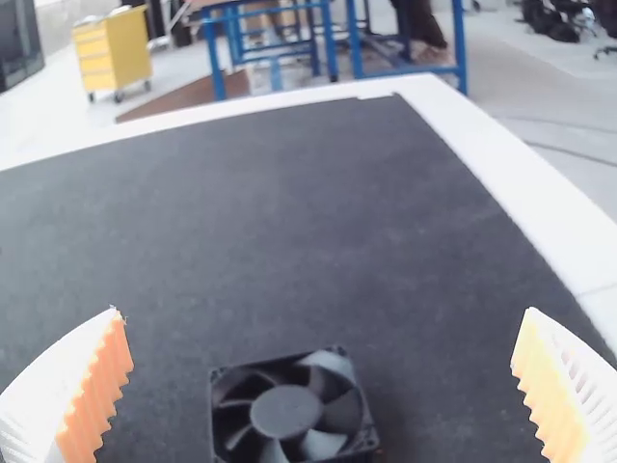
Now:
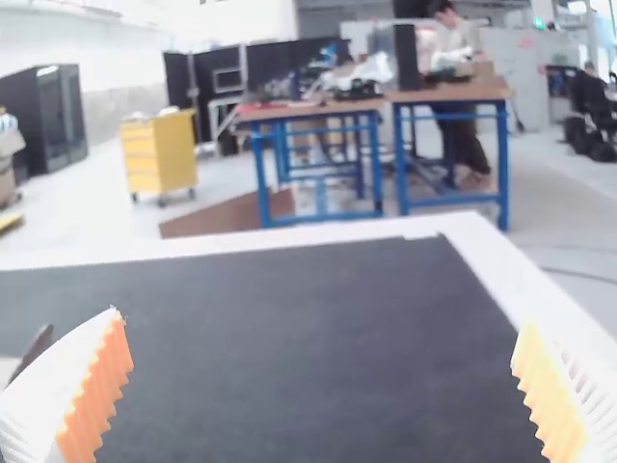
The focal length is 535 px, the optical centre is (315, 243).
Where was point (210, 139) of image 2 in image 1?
[164, 33]
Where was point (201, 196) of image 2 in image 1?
[157, 87]
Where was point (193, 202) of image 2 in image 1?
[148, 93]
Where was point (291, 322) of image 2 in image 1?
[244, 184]
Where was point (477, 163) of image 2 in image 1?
[433, 39]
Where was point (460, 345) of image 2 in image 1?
[422, 197]
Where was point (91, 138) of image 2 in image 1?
[46, 48]
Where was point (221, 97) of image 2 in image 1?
out of view
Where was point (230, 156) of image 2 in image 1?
[184, 47]
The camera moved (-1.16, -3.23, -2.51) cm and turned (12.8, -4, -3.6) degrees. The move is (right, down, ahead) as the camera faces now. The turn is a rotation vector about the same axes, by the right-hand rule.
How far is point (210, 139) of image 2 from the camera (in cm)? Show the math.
Match in image 1: (164, 33)
Lens distortion: too large to triangulate
Estimated depth ≈ 753.3 cm
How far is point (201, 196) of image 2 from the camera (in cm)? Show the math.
Match in image 1: (157, 87)
Lens distortion: too large to triangulate
Estimated depth ≈ 492.6 cm
